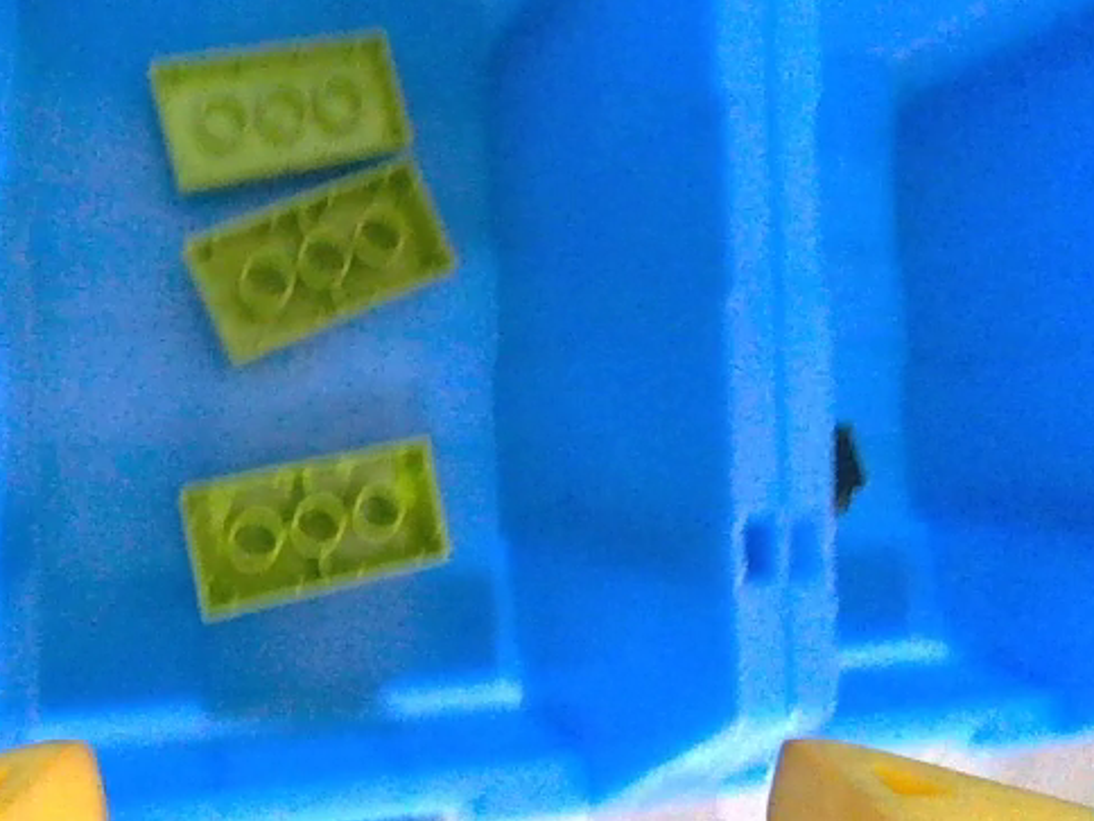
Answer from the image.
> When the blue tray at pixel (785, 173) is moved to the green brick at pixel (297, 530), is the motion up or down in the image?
down
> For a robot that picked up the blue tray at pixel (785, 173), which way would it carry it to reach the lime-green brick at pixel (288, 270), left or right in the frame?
left
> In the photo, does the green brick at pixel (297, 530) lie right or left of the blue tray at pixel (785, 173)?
left
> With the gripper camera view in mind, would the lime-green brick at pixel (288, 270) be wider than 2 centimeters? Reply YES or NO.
YES
